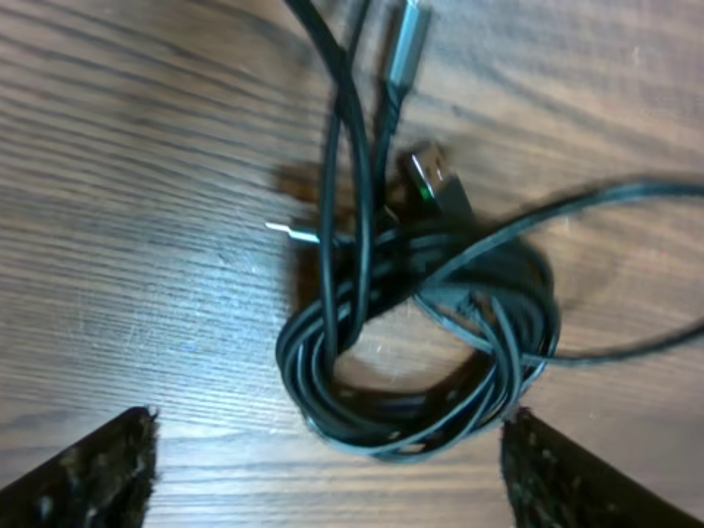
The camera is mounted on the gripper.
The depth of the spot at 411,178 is 15.8 cm.
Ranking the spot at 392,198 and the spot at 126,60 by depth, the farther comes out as the spot at 392,198.
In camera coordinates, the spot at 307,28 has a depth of 13.1 cm.
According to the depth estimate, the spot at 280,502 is 22.9 cm from the camera.
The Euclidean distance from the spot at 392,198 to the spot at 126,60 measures 8.9 cm.
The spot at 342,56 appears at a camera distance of 13.6 cm.
